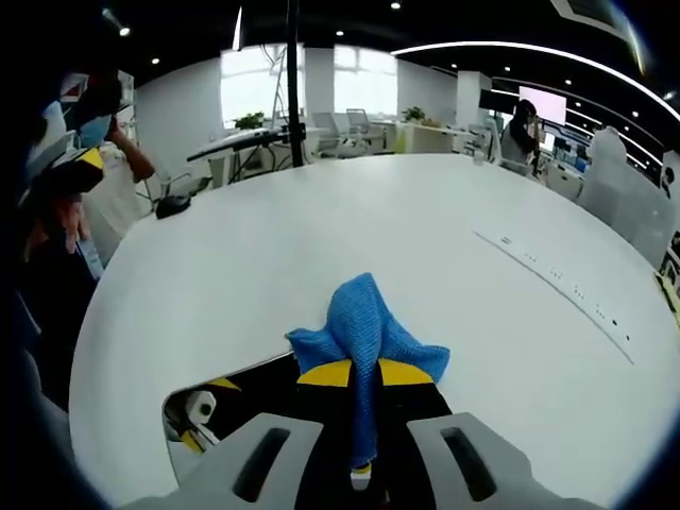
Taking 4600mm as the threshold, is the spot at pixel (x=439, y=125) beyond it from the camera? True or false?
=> false
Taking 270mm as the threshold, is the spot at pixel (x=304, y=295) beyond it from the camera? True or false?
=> false
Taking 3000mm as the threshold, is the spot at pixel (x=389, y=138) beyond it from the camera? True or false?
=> true
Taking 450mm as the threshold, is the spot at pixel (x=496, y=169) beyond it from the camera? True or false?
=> true
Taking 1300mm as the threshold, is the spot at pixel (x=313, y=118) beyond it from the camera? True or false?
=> true
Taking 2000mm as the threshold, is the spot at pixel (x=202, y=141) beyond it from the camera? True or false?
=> true
